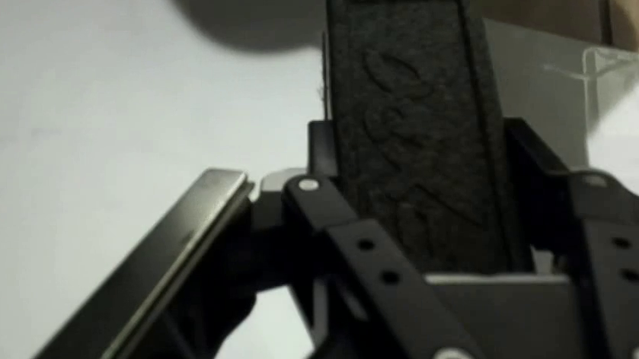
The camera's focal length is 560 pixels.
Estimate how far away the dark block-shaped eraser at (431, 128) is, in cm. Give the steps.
True size ≈ 4.9 cm
Edges: (334, 148), (500, 115)
Size in pixels = √((500 - 334)² + (148 - 115)²) = 169 px
Depth = focal length · true size / size in pixels = 560 · 4.9 / 169 = 16.2 cm
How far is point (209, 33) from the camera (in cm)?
50.0
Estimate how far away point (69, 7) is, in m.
0.53
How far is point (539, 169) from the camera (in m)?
0.14
